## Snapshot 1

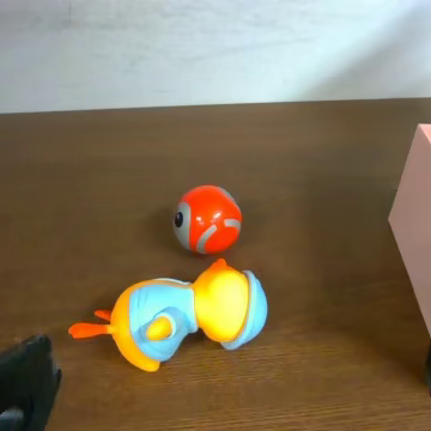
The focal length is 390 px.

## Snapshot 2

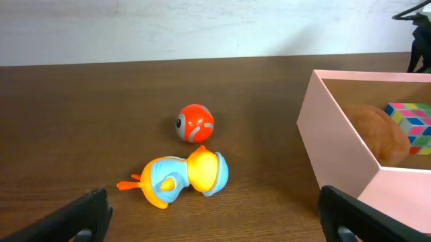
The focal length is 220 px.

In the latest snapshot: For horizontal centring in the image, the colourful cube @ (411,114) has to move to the left.
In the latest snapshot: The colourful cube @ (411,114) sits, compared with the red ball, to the right in the photo.
